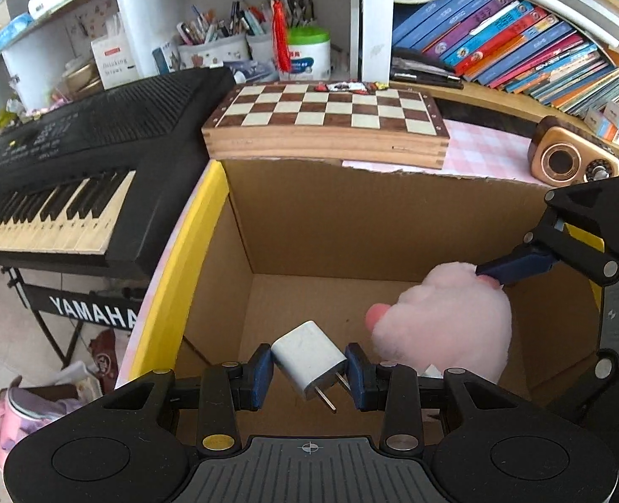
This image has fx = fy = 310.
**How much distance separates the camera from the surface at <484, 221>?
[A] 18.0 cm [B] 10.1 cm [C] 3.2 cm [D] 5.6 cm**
[A] 18.0 cm

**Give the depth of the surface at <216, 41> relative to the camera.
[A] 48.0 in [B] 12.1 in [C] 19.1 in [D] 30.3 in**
[C] 19.1 in

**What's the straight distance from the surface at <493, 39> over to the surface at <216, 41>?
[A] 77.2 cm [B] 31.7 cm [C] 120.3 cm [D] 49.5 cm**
[D] 49.5 cm

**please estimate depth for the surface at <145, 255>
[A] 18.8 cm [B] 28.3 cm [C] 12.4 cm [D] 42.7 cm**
[B] 28.3 cm

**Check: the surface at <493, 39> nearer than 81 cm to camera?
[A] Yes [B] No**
[A] Yes

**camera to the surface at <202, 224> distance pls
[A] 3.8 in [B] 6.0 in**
[B] 6.0 in

